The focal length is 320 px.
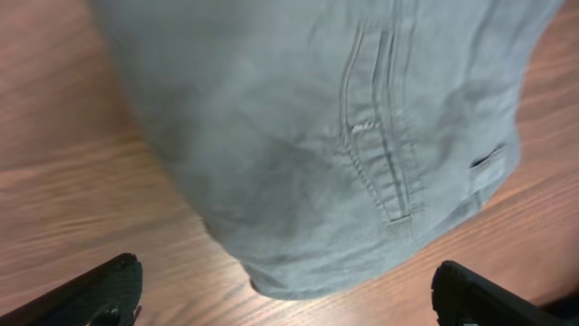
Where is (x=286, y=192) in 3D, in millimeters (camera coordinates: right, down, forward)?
(-3, 24, 261)

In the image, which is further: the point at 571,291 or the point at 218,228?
the point at 571,291

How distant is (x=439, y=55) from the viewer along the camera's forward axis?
0.821ft

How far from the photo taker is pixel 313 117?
244 millimetres

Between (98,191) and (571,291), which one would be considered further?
(571,291)

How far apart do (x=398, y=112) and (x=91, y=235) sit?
262mm

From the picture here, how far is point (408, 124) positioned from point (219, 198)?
0.550 feet

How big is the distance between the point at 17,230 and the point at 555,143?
481 mm

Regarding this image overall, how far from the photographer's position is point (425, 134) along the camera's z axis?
0.27m

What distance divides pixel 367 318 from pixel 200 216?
0.23 meters

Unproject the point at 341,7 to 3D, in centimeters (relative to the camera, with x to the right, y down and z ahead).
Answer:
(3.7, -11.0, 22.1)

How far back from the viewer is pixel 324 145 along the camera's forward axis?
25.6 cm

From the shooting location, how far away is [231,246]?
269mm

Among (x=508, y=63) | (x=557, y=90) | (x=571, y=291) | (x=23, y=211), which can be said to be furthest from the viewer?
(x=571, y=291)

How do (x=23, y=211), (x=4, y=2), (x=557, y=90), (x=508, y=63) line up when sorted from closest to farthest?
(x=4, y=2), (x=23, y=211), (x=508, y=63), (x=557, y=90)

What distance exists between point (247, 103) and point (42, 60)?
0.13 meters

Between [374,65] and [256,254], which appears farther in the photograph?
[256,254]

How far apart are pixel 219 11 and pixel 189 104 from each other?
0.214ft

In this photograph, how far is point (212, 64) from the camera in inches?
8.47

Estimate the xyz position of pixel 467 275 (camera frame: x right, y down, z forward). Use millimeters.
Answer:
(46, 29, 80)

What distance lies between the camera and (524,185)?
329mm

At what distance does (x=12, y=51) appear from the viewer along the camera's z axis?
0.19 m

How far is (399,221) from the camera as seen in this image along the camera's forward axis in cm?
29.8
